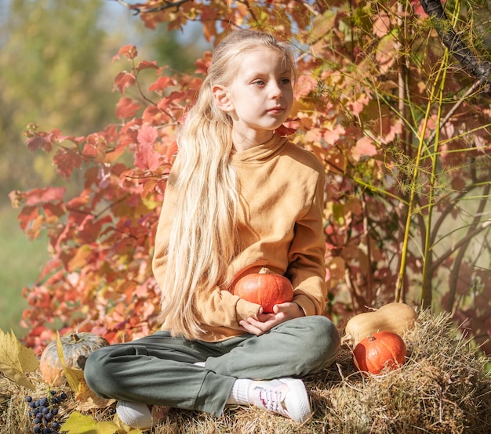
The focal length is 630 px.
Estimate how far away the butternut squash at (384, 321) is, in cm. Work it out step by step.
Edge pixels: (344, 332), (417, 315)
True size ≈ 30.0 cm
Apparent size = √((417 − 344)² + (332 − 315)²) = 75 px
Distance from the camera = focal length × true size ÷ apparent size = 630 × 30.0 ÷ 75 = 252.0 cm
